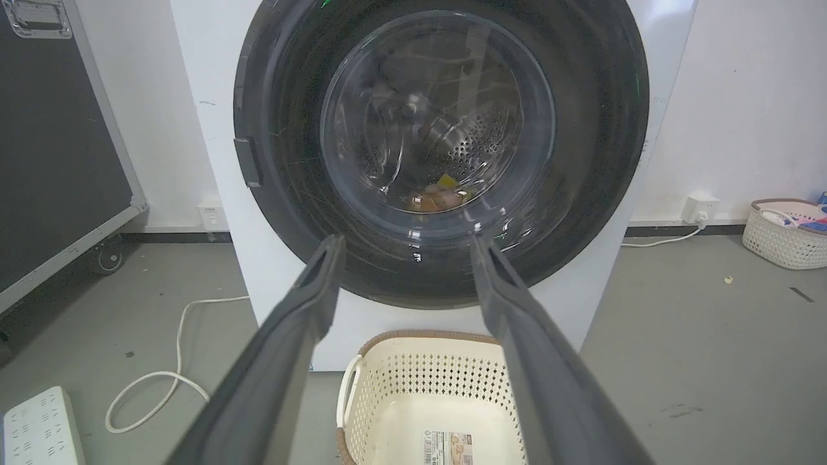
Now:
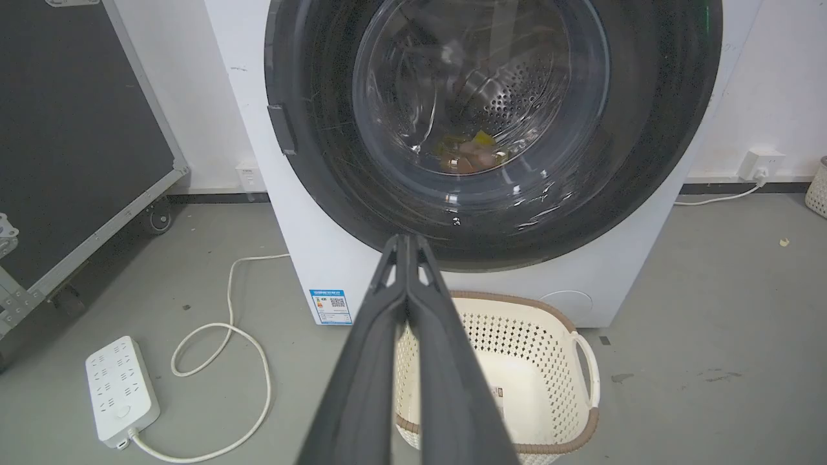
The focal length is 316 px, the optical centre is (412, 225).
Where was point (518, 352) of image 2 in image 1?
[486, 395]
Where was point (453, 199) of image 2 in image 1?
[416, 235]
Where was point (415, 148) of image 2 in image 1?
[383, 189]
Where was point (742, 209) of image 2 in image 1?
[687, 250]
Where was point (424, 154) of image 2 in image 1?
[392, 194]
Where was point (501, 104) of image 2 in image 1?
[464, 151]
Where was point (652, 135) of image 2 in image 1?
[597, 176]
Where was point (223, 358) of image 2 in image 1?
[166, 411]
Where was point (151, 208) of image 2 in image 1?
[101, 246]
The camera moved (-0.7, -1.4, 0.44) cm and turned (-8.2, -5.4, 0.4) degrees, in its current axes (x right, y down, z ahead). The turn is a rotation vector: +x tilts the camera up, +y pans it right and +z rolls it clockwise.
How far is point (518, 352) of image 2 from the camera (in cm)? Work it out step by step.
Same point in image 1: (486, 395)
Lens distortion: small
With the camera's turn undone = (486, 395) rotated by (8.2, 5.4, -0.4) degrees = (513, 343)
Parallax in y = 343 − 352 = -9 px, too small to triangulate
Depth by eye ≈ 60.2 cm
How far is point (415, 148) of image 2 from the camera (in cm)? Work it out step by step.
Same point in image 1: (383, 189)
Lens distortion: small
With the camera's turn undone = (383, 189) rotated by (8.2, 5.4, -0.4) degrees = (412, 142)
Parallax in y = 142 − 148 = -6 px, too small to triangulate
Depth by eye ≈ 45.9 cm
